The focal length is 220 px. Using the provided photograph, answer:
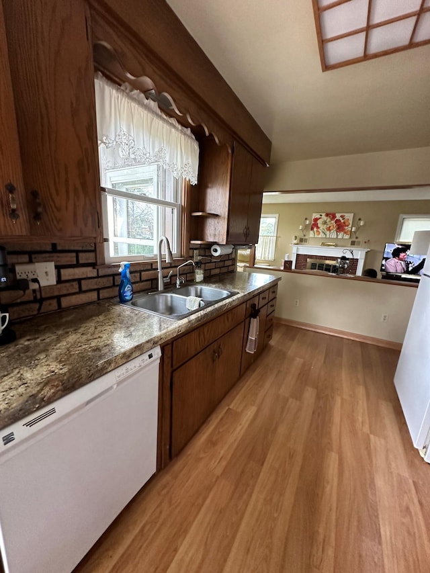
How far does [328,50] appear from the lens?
1.28 m

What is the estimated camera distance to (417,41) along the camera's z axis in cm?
118

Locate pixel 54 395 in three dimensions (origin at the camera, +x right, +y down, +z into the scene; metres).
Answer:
(-0.47, 0.32, 0.65)

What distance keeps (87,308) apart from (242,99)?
198cm

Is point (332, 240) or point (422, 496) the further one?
point (332, 240)

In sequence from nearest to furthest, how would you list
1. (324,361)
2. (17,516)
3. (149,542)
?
(17,516), (149,542), (324,361)

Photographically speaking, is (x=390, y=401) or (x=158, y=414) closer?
(x=158, y=414)

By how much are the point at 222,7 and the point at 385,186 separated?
2437 mm

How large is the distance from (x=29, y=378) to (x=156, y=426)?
2.23 feet

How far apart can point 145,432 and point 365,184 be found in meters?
3.23

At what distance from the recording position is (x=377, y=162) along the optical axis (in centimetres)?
253

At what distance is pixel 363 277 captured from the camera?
10.4 feet

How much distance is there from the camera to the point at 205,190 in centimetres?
215

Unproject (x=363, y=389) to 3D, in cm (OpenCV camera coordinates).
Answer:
(145, 101, 215)

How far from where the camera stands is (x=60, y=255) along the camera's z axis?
1.16 m

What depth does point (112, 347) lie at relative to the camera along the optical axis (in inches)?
34.3

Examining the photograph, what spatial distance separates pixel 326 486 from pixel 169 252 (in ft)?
5.81

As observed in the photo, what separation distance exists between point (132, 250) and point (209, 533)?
173cm

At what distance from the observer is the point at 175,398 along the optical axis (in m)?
1.21

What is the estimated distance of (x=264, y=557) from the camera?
0.99m

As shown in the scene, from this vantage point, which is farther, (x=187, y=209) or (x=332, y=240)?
(x=332, y=240)

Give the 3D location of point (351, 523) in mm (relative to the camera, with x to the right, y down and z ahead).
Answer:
(694, 1205, 1122)

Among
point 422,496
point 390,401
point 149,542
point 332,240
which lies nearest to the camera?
point 149,542
